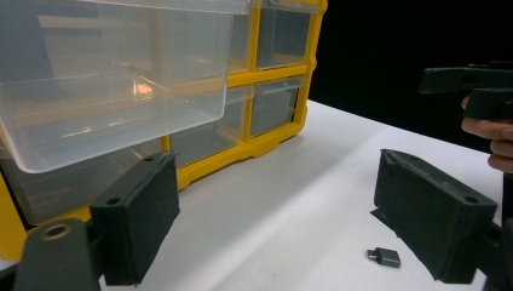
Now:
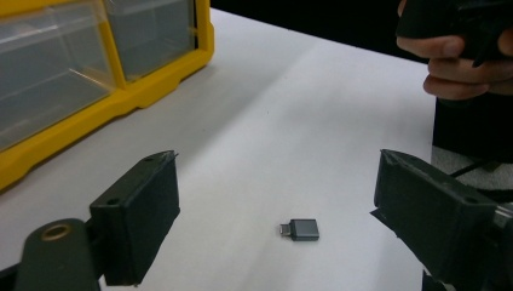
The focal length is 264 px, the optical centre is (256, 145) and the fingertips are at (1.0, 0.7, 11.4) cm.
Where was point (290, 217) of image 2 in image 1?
[375, 246]
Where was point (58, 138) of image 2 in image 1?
[206, 167]
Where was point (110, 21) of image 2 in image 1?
[254, 97]
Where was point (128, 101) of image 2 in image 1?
[248, 150]
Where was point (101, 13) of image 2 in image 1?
[251, 93]
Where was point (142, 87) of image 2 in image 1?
[257, 143]
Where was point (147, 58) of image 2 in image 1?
[262, 124]
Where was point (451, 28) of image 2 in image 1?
[503, 114]
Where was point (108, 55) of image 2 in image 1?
[245, 118]
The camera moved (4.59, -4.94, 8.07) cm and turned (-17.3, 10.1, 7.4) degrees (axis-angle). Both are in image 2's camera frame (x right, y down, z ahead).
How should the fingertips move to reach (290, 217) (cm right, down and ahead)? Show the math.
Same point in image 1: (375, 246)
Lens distortion: small
Corrected for the turn = (375, 246) rotated by (17.3, -10.1, -7.4) degrees = (323, 147)
Shift in y = 147 - 217 = -70 px
Pixels from centre = 147 - 145 = 2 px
Depth = (focal length × move down - pixels from centre × move ahead) / shift = (264 × (-4.94) - 2 × 8.07) / (-70) = (-1304.16 - 16.14) / (-70) = -1320.3 / (-70) = 18.9 cm
Right of the camera = (x - centre x) × depth / focal length = (290 - 256) × 18.9 / 264 = 2.4 cm
Down from the camera = (y - centre y) × depth / focal length = (217 - 145) × 18.9 / 264 = 5.2 cm
From the fingertips = (right, down, depth) - fingertips = (2.4, 5.2, 18.9) - (1.0, 0.7, 11.4) = (1.4, 4.5, 7.5) cm
Between the fingers? no
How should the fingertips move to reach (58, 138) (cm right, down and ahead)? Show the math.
Same point in image 1: (206, 167)
Lens distortion: small
Corrected for the turn = (206, 167) rotated by (17.3, -10.1, -7.4) degrees = (152, 95)
Shift in x = 152 - 58 = 94 px
Pixels from centre = 152 - 256 = -104 px
Depth = (focal length × move right - pixels from centre × move ahead) / shift = (264 × 4.59 - (-104) × 8.07) / 94 = (1211.76 - (-839.28)) / 94 = 2051.04 / 94 = 21.8 cm
Right of the camera ≈ -16.6 cm
Down from the camera ≈ -0.6 cm
From the fingertips = (right, down, depth) - fingertips = (-16.6, -0.6, 21.8) - (1.0, 0.7, 11.4) = (-17.6, -1.3, 10.4) cm
Between the fingers? no
